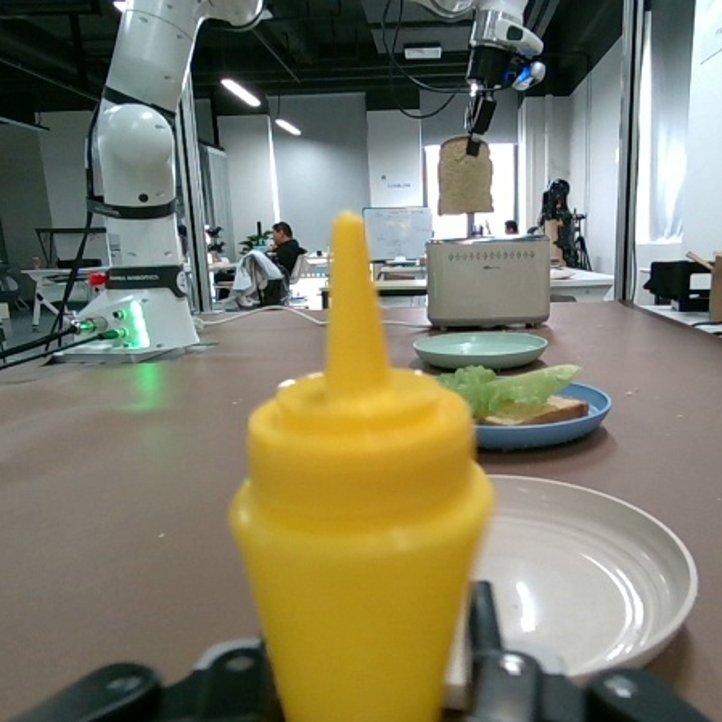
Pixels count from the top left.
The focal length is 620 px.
- fingertip approach distance the beige-white plate @ [595, 582]: 14 cm
- the blue plate @ [491, 438] side relative to gripper (left/right): right
- left-right and up-down from the gripper axis to the yellow squeeze bottle: left by 0 cm, then up by 5 cm
